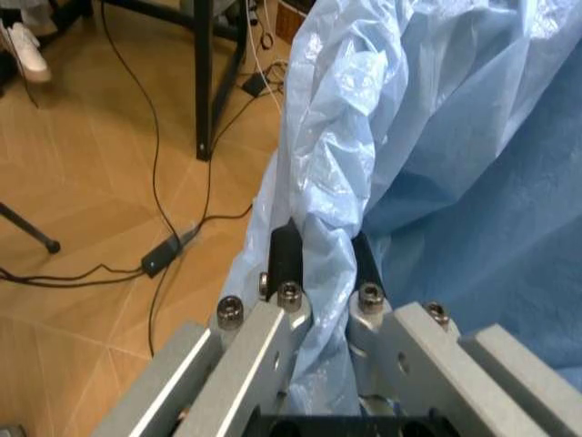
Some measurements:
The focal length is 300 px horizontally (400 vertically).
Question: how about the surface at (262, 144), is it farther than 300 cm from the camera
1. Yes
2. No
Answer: 2

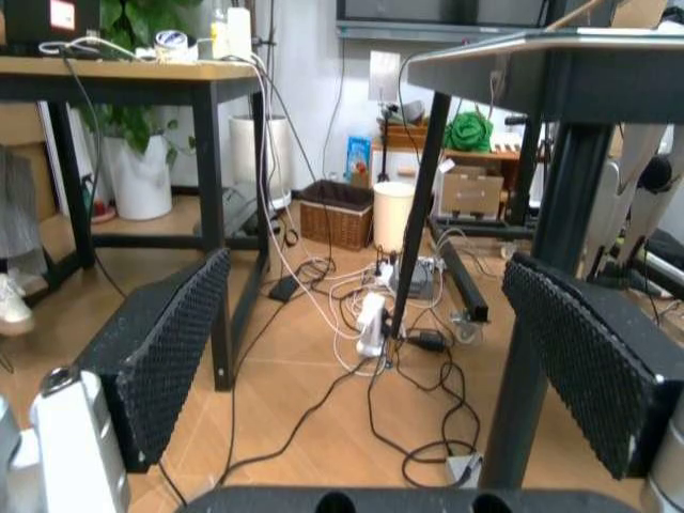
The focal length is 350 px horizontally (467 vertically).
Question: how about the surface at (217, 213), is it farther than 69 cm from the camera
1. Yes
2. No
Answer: 1

